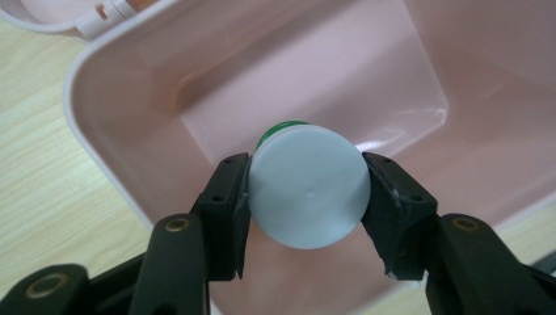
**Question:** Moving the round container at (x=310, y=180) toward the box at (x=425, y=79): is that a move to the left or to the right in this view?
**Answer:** right

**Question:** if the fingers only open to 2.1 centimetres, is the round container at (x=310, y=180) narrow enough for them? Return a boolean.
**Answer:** false

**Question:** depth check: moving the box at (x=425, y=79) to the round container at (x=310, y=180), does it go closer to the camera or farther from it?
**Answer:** closer

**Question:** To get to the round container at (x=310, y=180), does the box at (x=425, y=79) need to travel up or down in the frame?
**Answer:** down

